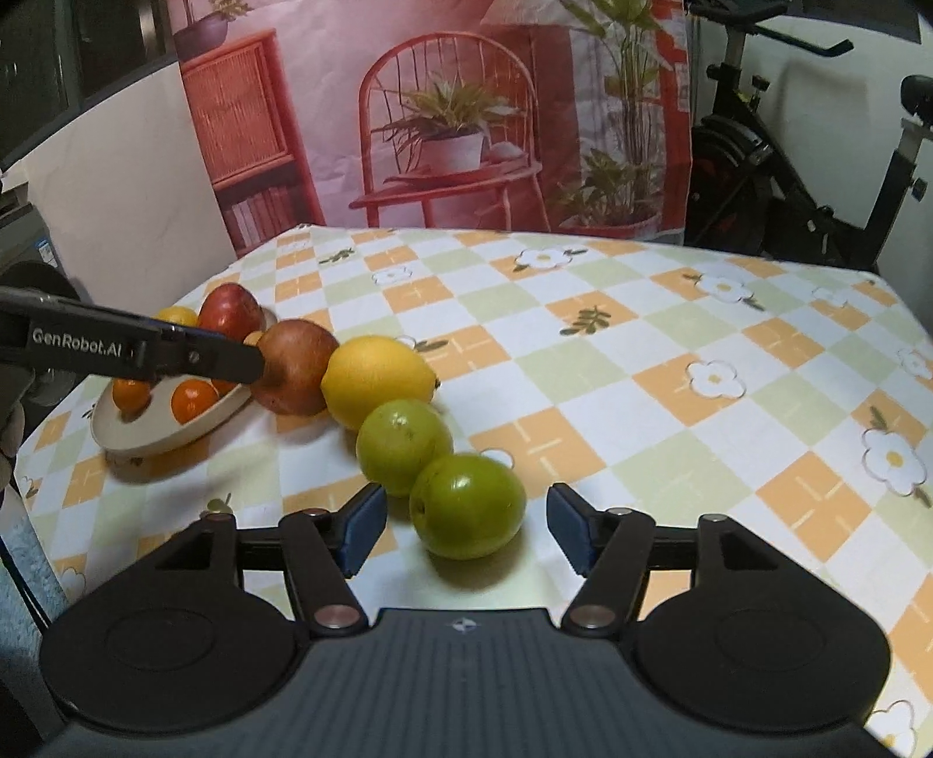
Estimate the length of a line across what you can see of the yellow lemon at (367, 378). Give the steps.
Real size ≈ 5.7 cm
Endpoints: (324, 396), (421, 357)
Apparent size = √((421 − 324)² + (396 − 357)²) = 105 px
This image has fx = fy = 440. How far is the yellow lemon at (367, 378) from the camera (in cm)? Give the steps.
Depth = focal length × real size / apparent size = 440 × 5.7 / 105 = 23.9 cm
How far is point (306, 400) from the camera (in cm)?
24.6
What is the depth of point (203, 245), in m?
1.03
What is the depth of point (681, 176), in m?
1.05
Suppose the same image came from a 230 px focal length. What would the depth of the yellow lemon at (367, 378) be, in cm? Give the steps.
Depth = focal length × real size / apparent size = 230 × 5.7 / 105 = 12.5 cm
